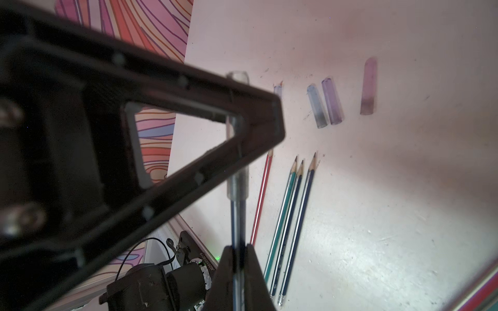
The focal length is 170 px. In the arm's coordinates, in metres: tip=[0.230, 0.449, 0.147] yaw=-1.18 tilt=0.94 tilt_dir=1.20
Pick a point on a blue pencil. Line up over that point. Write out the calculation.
Blue pencil: at (239, 220)
Spot straight below the gripper: (329, 217)
Offset right in the image ≈ 0.009 m, after correcting for the viewing angle (in raw pixels, the point is left of the landing spot)
Offset up in the image ≈ 0.020 m
Image right, in the arm's axes = (cos(yaw), sin(yaw)) = (cos(-1.18), sin(-1.18)) = (0.381, -0.925)
Image up, in the arm's axes = (-sin(yaw), cos(yaw)) = (0.925, 0.381)
Move = offset right * image right + offset up * image up = 0.009 * (0.381, -0.925) + 0.020 * (0.925, 0.381) = (0.022, -0.001) m
New position = tip + move = (0.230, 0.449) + (0.022, -0.001) = (0.252, 0.448) m
Distance to move = sqrt(0.022^2 + (-0.001)^2) = 0.022 m
Lined up before moving (within 0.02 m)? 0.022 >= 0.02, so no
